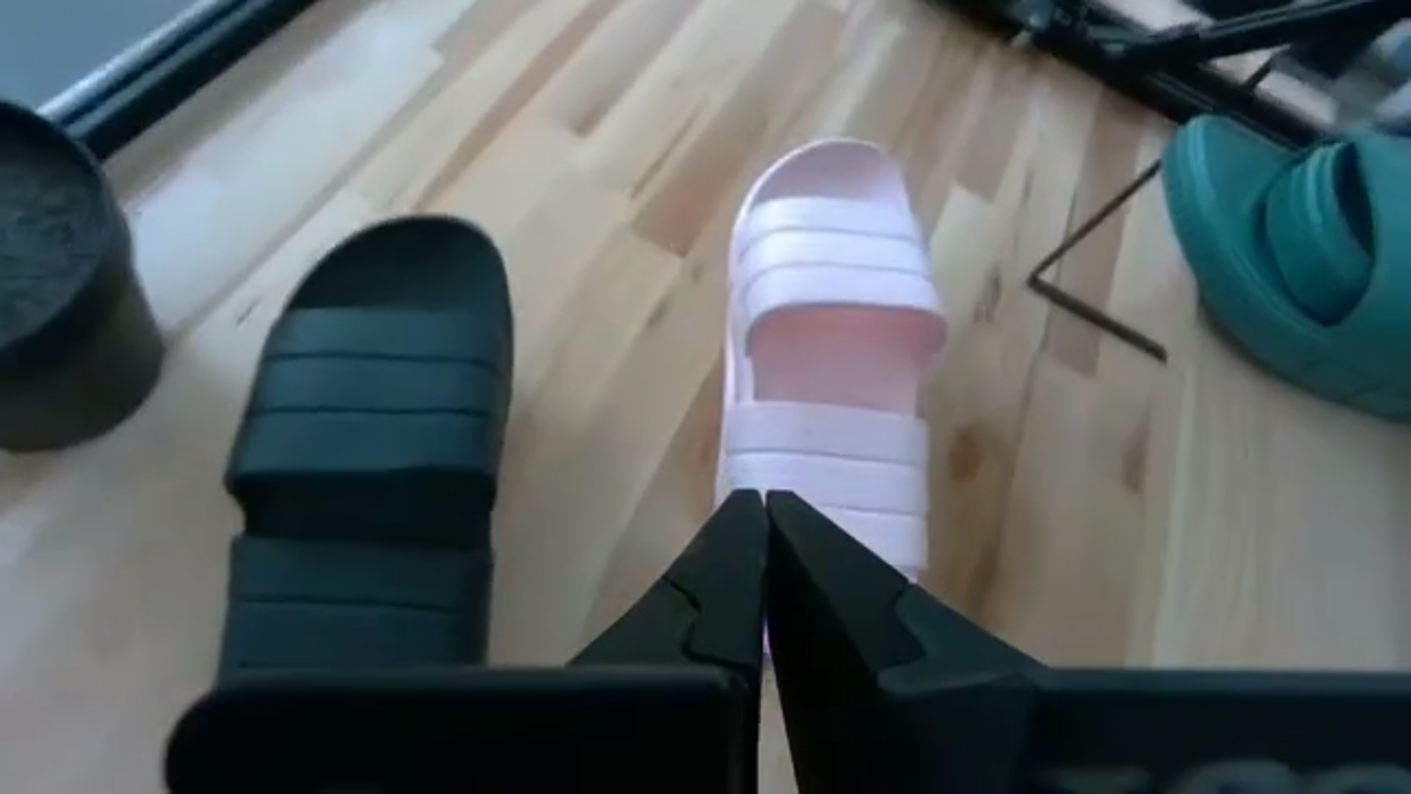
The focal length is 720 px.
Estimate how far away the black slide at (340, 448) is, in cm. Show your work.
Real size ~ 8.7 cm
Endpoints: (237, 438), (496, 464)
Size in the image = sqrt((496 - 237)**2 + (464 - 438)**2) = 260 px
Distance = focal length * real size / size in the image = 720 * 8.7 / 260 = 24.1 cm
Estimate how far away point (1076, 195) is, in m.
0.543
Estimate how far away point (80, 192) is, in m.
0.255
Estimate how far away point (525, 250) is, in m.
0.399
